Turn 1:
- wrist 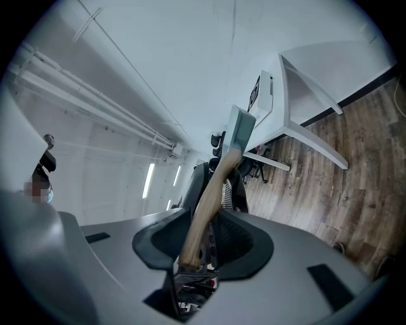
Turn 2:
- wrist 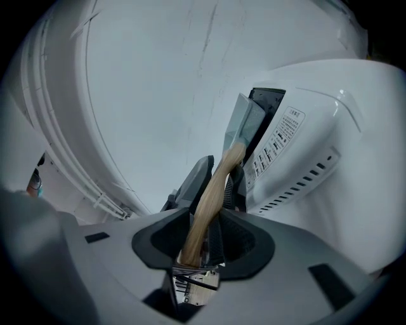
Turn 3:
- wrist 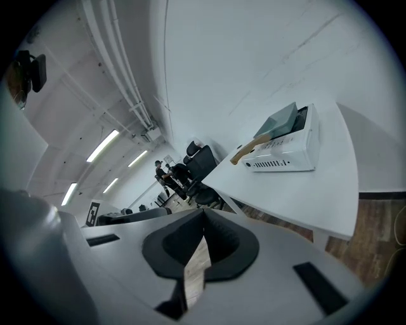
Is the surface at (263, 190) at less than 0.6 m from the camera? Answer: Yes.
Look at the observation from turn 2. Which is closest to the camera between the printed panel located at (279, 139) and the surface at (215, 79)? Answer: In the depth comparison of the printed panel located at (279, 139) and the surface at (215, 79), the closer one is the printed panel located at (279, 139).
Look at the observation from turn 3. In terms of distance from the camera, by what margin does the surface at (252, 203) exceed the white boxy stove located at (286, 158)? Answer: From the camera, the surface at (252, 203) is more distant than the white boxy stove located at (286, 158) by 0.05 m.
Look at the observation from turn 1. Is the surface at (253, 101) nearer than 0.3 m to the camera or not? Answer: No.
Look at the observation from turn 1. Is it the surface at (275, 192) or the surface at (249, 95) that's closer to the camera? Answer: Of the surface at (275, 192) and the surface at (249, 95), the lower depth value goes to the surface at (249, 95).
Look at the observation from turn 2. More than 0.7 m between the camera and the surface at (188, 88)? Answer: No.
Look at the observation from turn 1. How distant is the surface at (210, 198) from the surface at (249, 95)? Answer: The surface at (210, 198) lies at a distance from the surface at (249, 95) of about 1.15 m.
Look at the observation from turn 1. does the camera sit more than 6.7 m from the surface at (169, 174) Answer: No.
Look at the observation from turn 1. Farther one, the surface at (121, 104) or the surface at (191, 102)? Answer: Looking at the surface at (121, 104) and the surface at (191, 102), the one further back is the surface at (121, 104).
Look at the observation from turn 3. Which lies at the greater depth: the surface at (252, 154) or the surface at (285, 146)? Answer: When the surface at (252, 154) and the surface at (285, 146) are compared by camera distance, the farther is the surface at (252, 154).
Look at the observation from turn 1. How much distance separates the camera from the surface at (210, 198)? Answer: The distance between the lens and the surface at (210, 198) is 0.09 m.
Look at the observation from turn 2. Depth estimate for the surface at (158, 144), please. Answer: Relative to the camera, the surface at (158, 144) sits at a depth of 0.70 m.
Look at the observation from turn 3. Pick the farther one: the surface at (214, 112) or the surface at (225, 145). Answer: Of the pair the surface at (214, 112) and the surface at (225, 145), the one farther out is the surface at (225, 145).
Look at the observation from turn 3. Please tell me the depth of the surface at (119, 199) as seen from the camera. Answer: The camera depth at the surface at (119, 199) is 3.72 m.
